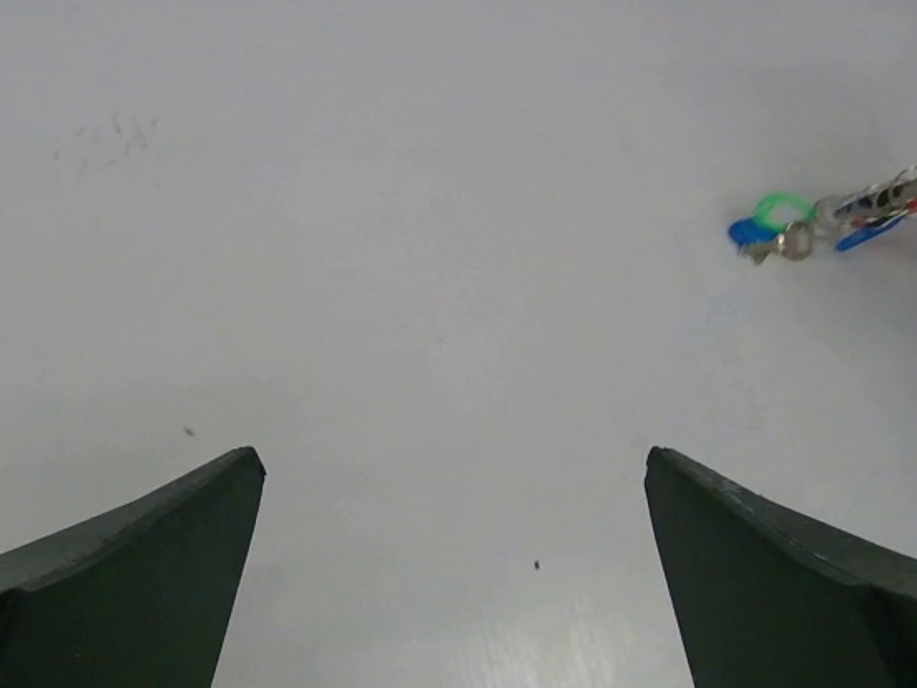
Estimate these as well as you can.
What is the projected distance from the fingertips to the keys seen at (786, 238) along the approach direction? Roughly 10.2 inches.
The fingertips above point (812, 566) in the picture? Yes.
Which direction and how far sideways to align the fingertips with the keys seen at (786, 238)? 8.4 inches right.
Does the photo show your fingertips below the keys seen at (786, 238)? Yes.
